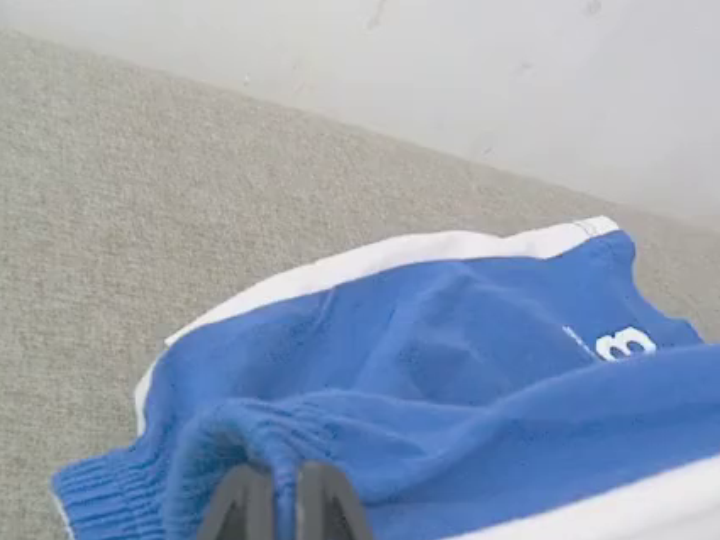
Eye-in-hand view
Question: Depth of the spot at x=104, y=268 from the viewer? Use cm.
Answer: 24.8 cm

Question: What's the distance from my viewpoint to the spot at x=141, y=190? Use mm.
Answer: 284 mm

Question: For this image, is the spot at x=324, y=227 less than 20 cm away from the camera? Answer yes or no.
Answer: no

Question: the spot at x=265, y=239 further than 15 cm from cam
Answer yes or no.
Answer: yes

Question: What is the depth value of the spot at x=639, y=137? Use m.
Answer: 0.620 m

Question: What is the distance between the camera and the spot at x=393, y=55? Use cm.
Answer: 53.5 cm

